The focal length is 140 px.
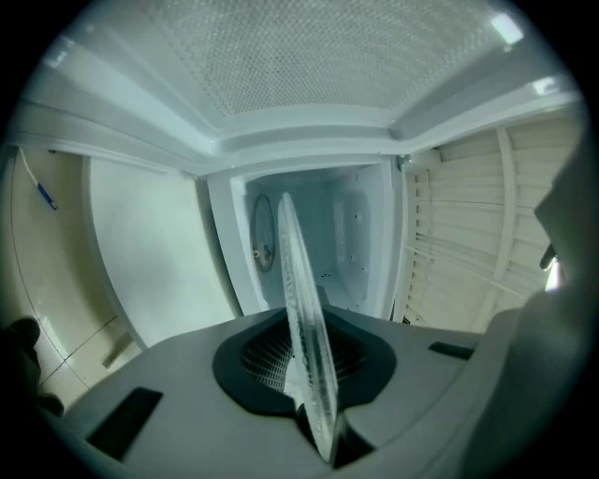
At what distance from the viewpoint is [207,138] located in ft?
0.24

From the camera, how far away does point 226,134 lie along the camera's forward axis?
75mm

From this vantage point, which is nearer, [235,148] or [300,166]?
[235,148]

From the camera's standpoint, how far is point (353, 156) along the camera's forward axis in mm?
135

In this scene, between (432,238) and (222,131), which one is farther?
(432,238)

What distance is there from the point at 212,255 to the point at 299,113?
0.18 m

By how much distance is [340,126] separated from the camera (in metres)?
0.09

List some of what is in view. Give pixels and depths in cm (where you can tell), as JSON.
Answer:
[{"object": "microwave", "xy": [328, 233], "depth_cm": 42.8}, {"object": "clear glass turntable plate", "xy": [304, 318]}]

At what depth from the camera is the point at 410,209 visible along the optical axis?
2345mm

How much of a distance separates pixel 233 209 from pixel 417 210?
122.01 inches

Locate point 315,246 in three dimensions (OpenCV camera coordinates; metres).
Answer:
(0.045, 0.023, 0.440)

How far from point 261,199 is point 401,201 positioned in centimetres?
25.4

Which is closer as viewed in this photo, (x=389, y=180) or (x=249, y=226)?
(x=389, y=180)

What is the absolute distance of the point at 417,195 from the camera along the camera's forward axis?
211.9 cm

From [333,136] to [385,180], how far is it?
99 mm

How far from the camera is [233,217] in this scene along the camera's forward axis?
146 millimetres

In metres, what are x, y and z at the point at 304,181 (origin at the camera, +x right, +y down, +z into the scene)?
(0.009, -0.155, 0.359)

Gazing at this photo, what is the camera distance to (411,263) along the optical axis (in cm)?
247.3
